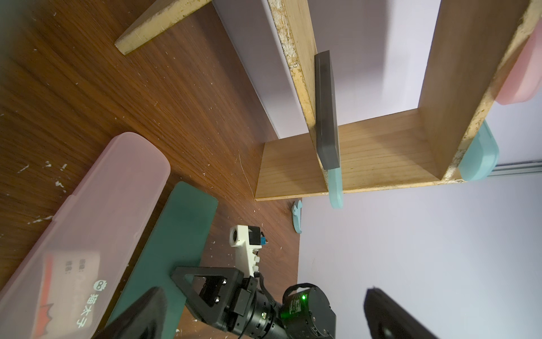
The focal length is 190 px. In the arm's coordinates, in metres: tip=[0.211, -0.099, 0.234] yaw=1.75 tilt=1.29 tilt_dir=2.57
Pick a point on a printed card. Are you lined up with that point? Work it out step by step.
Printed card: at (70, 276)
Where the gripper would land if lowered straight down: (63, 274)
Gap right in the image ≈ 0.005 m
Gap up in the image ≈ -0.002 m
Image right, in the arm's axes = (cos(yaw), sin(yaw)) = (cos(1.75), sin(1.75)) = (-0.178, 0.984)
Image up, in the arm's axes = (-sin(yaw), cos(yaw)) = (-0.984, -0.178)
Move = gap right × image right + gap up × image up = 0.005 × (-0.178, 0.984) + (-0.002) × (-0.984, -0.178) = (0.001, 0.005) m
New position = tip + move = (0.211, -0.099) + (0.001, 0.005) = (0.212, -0.094) m
Length of the move = √(0.001² + 0.005²) = 0.005 m
Lined up (within 0.02 m)? 0.005 < 0.02, so yes
